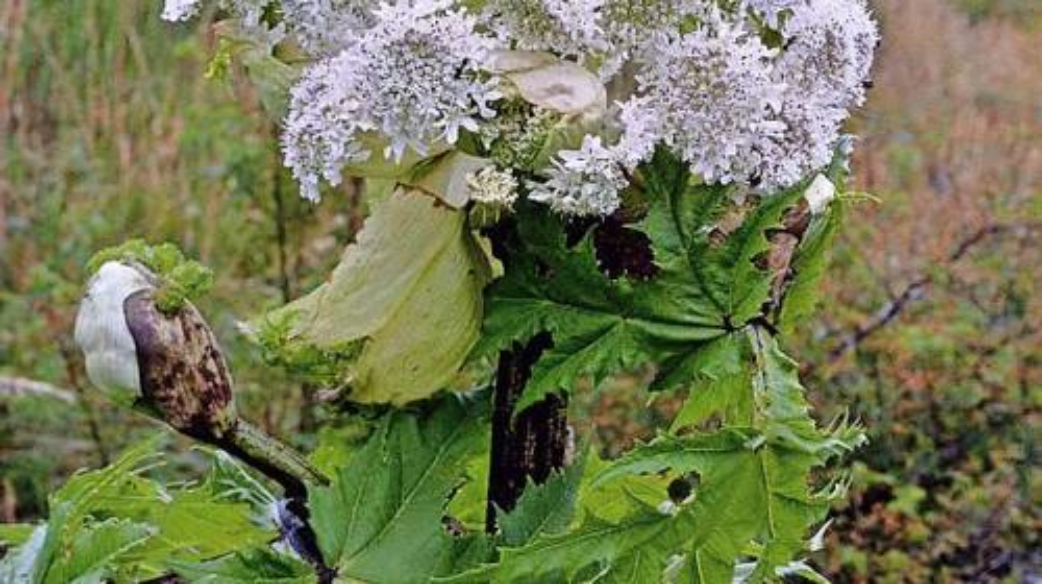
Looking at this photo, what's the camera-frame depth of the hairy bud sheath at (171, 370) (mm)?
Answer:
1164 millimetres from the camera.
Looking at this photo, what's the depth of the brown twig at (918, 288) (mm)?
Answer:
2575 millimetres from the camera.
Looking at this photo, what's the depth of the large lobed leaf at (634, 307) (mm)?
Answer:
1104 millimetres from the camera.
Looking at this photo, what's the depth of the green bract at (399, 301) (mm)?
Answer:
1140 millimetres from the camera.
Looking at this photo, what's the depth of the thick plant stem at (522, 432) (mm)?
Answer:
1184 millimetres from the camera.
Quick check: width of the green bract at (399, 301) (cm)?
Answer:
About 6.8 centimetres.
